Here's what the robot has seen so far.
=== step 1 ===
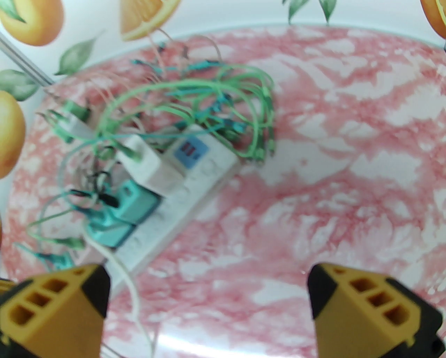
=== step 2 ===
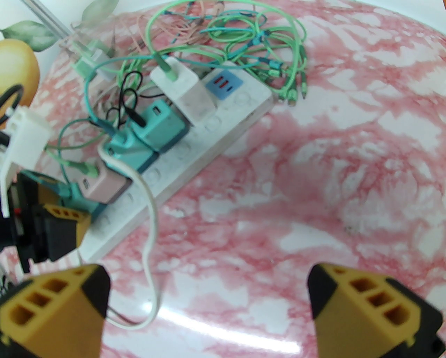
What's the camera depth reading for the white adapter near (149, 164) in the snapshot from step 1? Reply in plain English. Along the camera's viewing axis, the white adapter near (149, 164) in the snapshot from step 1 is 21.4 centimetres out.
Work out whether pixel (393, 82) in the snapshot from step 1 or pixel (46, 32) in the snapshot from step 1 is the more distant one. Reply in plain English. Given pixel (393, 82) in the snapshot from step 1 and pixel (46, 32) in the snapshot from step 1, the farther one from the lens is pixel (46, 32) in the snapshot from step 1.
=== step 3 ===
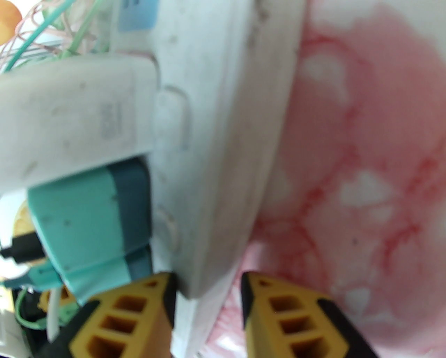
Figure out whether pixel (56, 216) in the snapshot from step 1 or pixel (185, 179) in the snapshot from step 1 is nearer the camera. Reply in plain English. Looking at pixel (185, 179) in the snapshot from step 1 and pixel (56, 216) in the snapshot from step 1, the camera sits closer to pixel (185, 179) in the snapshot from step 1.
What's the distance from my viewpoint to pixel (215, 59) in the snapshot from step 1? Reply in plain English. The photo places pixel (215, 59) in the snapshot from step 1 at a depth of 35.9 centimetres.
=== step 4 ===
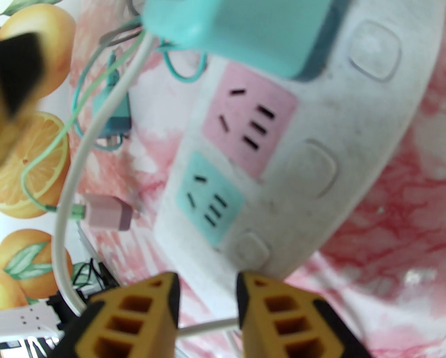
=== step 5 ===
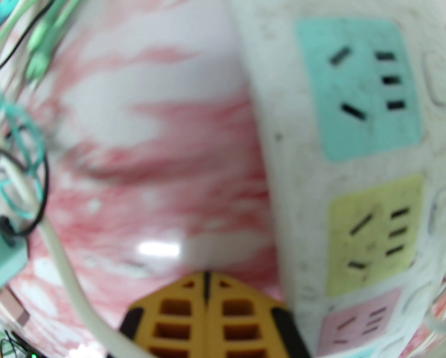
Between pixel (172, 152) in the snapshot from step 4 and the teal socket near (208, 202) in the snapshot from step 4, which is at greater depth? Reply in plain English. When pixel (172, 152) in the snapshot from step 4 and the teal socket near (208, 202) in the snapshot from step 4 are compared by camera distance, the farther is pixel (172, 152) in the snapshot from step 4.
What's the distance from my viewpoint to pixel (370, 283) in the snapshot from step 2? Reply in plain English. Pixel (370, 283) in the snapshot from step 2 sits 6.4 centimetres from the camera.
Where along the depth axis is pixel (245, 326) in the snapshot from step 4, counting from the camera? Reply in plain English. The camera sees pixel (245, 326) in the snapshot from step 4 at a depth of 7.3 centimetres.
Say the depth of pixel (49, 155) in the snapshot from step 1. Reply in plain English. From where the picture was taken, pixel (49, 155) in the snapshot from step 1 is about 43.6 centimetres away.
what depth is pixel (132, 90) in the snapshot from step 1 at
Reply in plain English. From the lens, pixel (132, 90) in the snapshot from step 1 is about 38.2 centimetres away.
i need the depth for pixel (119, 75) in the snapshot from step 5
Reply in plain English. The depth of pixel (119, 75) in the snapshot from step 5 is 8.2 centimetres.
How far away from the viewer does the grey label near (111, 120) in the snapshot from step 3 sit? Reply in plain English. From the lens, the grey label near (111, 120) in the snapshot from step 3 is about 5.8 centimetres away.
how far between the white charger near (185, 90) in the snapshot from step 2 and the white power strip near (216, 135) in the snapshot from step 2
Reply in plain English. The actual distance between the white charger near (185, 90) in the snapshot from step 2 and the white power strip near (216, 135) in the snapshot from step 2 is close to 5.9 centimetres.
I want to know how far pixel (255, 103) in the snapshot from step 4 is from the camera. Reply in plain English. From where the picture was taken, pixel (255, 103) in the snapshot from step 4 is about 7.7 centimetres away.
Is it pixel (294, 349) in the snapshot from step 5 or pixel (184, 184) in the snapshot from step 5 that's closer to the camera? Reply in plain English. When pixel (294, 349) in the snapshot from step 5 and pixel (184, 184) in the snapshot from step 5 are compared by distance to the camera, the closer is pixel (294, 349) in the snapshot from step 5.
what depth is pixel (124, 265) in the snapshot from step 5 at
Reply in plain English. The camera sees pixel (124, 265) in the snapshot from step 5 at a depth of 10.1 centimetres.
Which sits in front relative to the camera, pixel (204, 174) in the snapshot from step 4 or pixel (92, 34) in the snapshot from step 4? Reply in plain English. Of the two, pixel (204, 174) in the snapshot from step 4 and pixel (92, 34) in the snapshot from step 4, the one nearest the camera is pixel (204, 174) in the snapshot from step 4.
